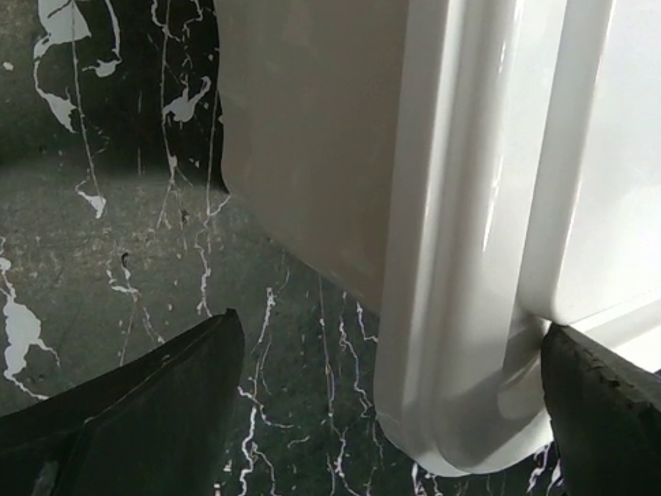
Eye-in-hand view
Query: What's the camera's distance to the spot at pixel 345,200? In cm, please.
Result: About 15.4 centimeters.
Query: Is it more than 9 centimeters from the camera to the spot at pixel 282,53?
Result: yes
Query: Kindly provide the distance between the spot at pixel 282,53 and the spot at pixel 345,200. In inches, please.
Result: Roughly 1.9 inches.
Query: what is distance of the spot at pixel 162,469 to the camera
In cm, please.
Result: 10.4 centimeters from the camera.
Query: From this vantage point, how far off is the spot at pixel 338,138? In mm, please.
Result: 151 millimeters.
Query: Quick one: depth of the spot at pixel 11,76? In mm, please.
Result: 194 millimeters from the camera.
